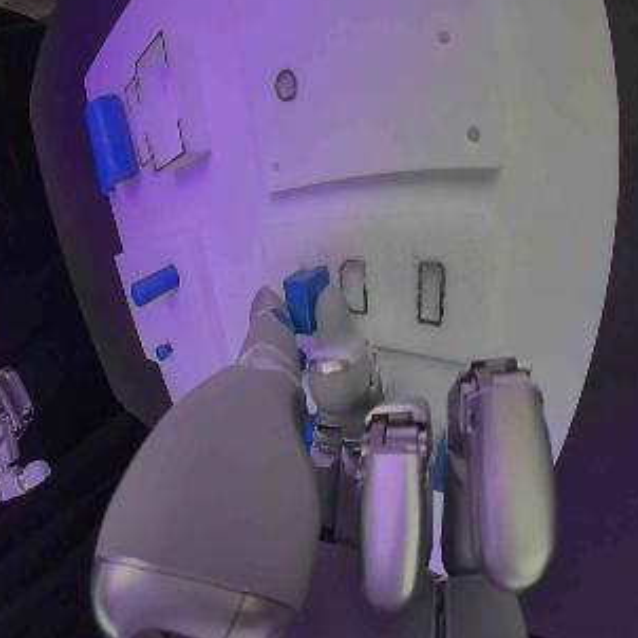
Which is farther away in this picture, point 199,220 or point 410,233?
Point 199,220.
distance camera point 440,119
It's roughly 97 millimetres from the lens.
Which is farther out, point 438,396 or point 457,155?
Point 438,396.
